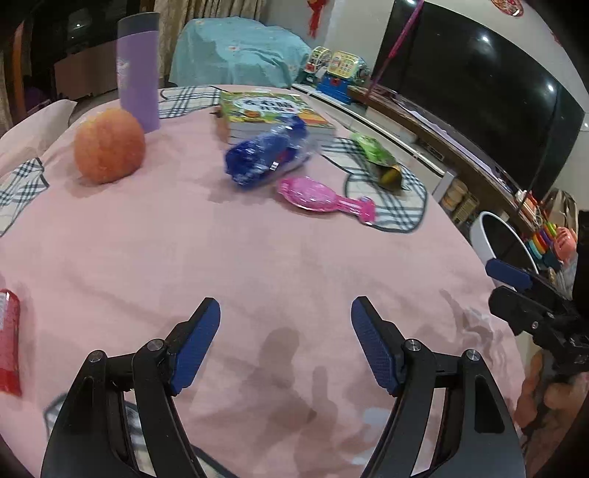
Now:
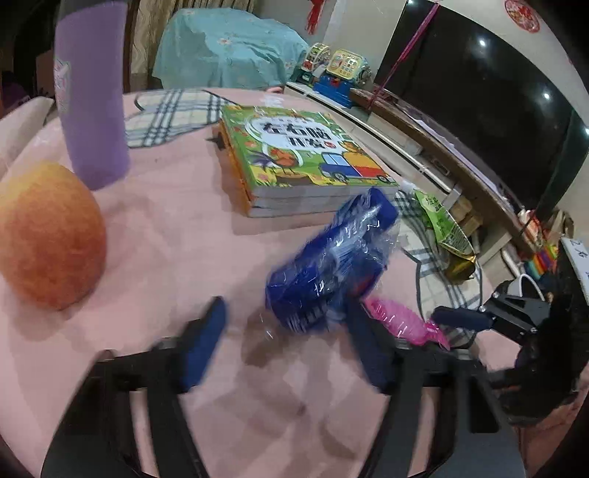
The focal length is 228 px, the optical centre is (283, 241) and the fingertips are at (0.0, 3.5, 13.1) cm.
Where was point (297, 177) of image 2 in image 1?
[256, 120]
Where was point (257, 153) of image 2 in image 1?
[235, 112]
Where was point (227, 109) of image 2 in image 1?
[223, 94]
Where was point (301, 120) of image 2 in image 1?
[275, 98]
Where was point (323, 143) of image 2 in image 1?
[285, 109]
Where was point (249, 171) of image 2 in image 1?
[228, 118]
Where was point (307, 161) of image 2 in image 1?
[268, 115]
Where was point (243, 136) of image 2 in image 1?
[229, 105]
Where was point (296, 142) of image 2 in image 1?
[264, 108]
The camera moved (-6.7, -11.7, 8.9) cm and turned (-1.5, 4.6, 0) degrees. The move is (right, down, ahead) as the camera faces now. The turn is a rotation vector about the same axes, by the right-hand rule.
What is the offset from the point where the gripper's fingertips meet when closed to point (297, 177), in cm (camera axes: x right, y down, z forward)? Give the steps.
Match in image 1: (256, 120)
Lens distortion: too large to triangulate
Depth ≈ 17.2 cm
Right of the camera ≈ 1.1 cm
Down from the camera ≈ -5.0 cm
Offset = (right, down, depth) - fingertips = (1.1, -5.0, 17.2) - (0.0, 3.5, 13.1) = (1.1, -8.5, 4.1) cm
Between the fingers? no
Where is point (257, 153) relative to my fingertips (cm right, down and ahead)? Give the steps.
Match in image 1: (235, 112)
Lens distortion: too large to triangulate
Depth ≈ 18.0 cm
Right of the camera ≈ -2.2 cm
Down from the camera ≈ -7.4 cm
Offset = (right, down, depth) - fingertips = (-2.2, -7.4, 18.0) - (0.0, 3.5, 13.1) = (-2.2, -10.9, 4.9) cm
Between the fingers? no
